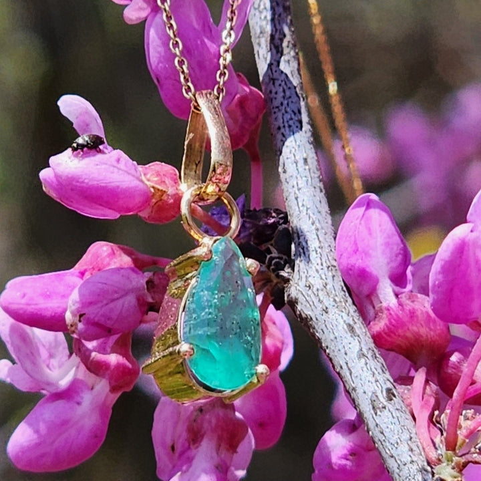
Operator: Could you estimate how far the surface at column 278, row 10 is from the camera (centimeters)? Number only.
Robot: 10.2
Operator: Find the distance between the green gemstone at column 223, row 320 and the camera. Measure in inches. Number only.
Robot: 3.3
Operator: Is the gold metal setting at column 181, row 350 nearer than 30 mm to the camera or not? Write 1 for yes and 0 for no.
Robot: 0
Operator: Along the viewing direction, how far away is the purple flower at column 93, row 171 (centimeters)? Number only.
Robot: 8.8
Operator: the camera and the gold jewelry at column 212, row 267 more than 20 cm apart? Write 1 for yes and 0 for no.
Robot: 0
